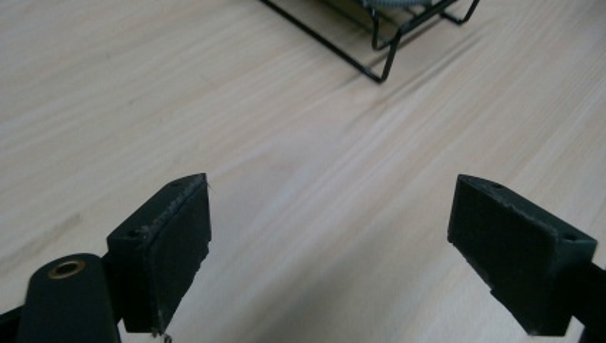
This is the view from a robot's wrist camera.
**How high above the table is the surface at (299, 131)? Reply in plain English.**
Measured up from the table, the surface at (299, 131) is at 0.0 centimeters.

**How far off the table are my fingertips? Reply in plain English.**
The tool tip's height over the table is 5.0 centimeters.

